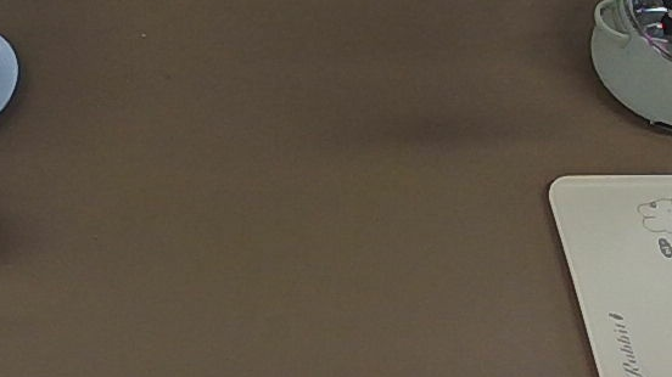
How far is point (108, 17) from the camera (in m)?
1.202
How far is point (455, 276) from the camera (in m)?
0.947
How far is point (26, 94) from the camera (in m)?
1.099
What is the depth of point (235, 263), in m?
0.952
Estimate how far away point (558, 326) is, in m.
0.909
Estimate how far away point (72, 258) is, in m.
0.953
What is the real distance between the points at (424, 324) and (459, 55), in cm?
45.1
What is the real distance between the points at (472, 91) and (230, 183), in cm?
39.6
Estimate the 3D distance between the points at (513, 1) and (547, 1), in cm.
5.9
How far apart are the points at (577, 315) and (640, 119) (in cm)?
33.5
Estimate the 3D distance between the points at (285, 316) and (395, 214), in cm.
20.7
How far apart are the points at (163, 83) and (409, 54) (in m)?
0.383
